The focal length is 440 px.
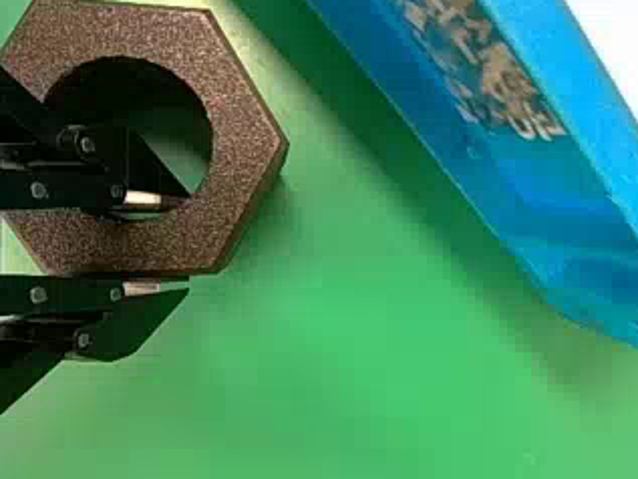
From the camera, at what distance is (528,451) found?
0.251m

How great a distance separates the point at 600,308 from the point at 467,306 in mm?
68

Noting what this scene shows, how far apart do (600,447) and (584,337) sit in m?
0.077

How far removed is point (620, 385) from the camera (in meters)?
0.255

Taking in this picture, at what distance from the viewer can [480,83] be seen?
162 mm

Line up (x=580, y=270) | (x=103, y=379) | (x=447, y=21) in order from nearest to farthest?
1. (x=447, y=21)
2. (x=580, y=270)
3. (x=103, y=379)

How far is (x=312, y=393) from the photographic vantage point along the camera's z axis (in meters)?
0.229

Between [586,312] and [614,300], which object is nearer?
[614,300]

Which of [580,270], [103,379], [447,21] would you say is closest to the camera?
[447,21]

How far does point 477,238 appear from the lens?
23.2 centimetres

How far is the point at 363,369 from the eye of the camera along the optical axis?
0.232 metres

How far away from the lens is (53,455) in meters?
0.216

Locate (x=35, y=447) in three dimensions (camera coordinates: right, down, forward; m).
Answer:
(-0.132, 0.097, 0.215)

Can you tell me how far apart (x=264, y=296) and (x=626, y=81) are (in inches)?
8.56

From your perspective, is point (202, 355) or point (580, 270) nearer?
point (580, 270)

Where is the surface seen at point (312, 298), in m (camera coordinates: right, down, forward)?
(-0.002, 0.030, 0.224)

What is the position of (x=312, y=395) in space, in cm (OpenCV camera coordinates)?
(-0.3, 8.2, 22.9)

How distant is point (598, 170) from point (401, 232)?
116 mm

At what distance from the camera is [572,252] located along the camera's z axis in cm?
17.4

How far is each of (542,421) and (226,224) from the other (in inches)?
8.99

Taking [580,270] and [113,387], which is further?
[113,387]

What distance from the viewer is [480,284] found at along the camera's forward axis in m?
0.235

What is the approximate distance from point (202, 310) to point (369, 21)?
0.155 m
